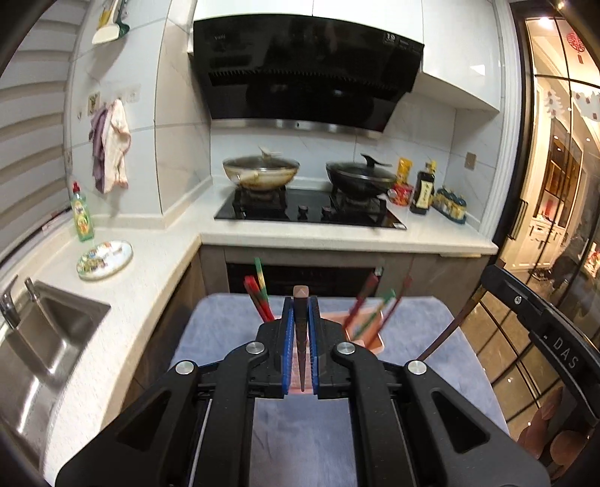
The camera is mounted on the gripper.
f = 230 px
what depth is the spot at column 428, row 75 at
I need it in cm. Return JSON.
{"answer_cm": 65.1}

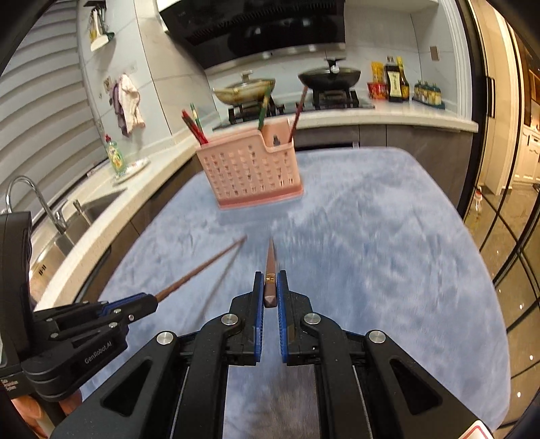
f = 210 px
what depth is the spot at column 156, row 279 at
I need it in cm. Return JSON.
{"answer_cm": 32.5}

